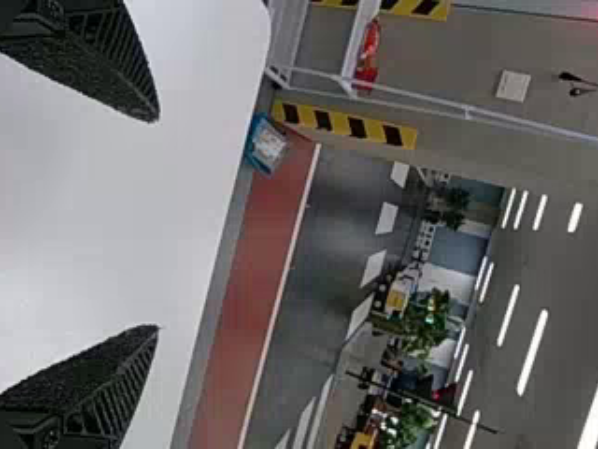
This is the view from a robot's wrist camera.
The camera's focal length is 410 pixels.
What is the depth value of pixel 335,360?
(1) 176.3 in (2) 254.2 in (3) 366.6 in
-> 2
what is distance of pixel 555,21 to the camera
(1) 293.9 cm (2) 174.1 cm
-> 2
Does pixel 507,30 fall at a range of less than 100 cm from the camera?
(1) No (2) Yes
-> 1
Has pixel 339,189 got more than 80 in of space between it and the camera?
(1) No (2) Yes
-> 2
